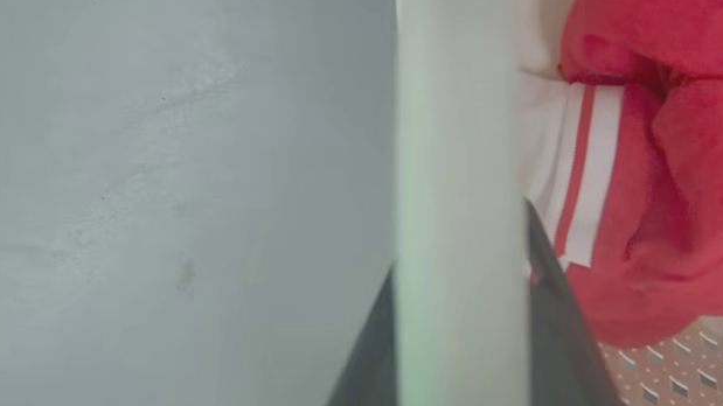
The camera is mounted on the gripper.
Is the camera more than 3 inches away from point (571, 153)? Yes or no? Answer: Yes.
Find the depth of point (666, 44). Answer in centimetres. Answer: About 15.0 centimetres.
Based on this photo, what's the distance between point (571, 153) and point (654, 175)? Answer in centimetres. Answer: About 2.6 centimetres.
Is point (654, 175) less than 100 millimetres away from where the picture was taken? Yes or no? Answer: No.
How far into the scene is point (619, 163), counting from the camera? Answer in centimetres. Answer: About 16.1 centimetres.
